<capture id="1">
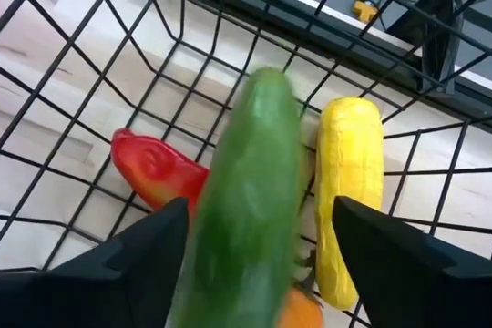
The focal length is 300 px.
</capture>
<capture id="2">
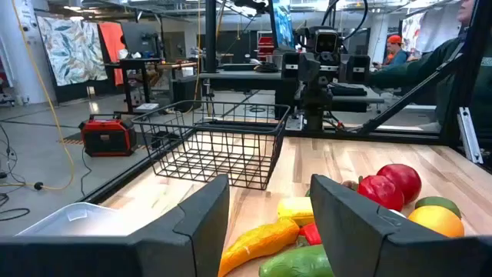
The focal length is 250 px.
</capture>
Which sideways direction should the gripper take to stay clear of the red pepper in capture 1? Right
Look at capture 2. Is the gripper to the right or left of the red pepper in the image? Left
